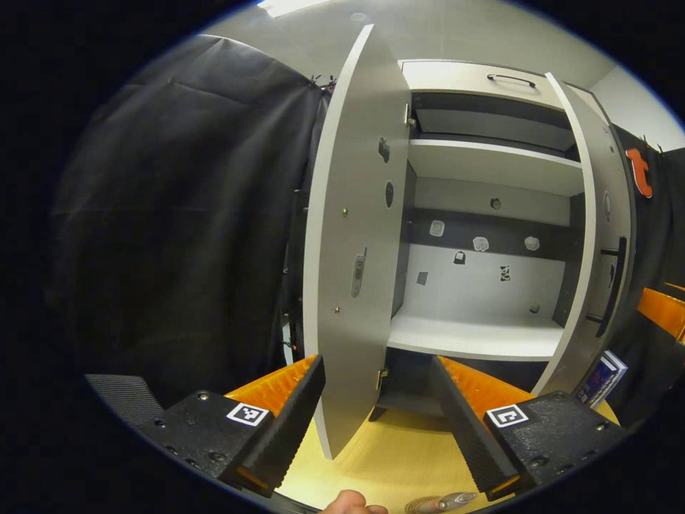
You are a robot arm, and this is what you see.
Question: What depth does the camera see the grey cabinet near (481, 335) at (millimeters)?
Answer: 388 millimetres

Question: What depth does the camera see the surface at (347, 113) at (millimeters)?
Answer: 156 millimetres

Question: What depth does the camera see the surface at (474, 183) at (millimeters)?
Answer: 544 millimetres

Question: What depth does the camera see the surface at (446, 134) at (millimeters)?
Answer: 566 millimetres

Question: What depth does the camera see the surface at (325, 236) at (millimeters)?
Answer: 162 millimetres

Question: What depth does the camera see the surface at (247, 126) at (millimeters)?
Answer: 523 millimetres

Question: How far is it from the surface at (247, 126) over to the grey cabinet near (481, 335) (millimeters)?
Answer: 858 millimetres

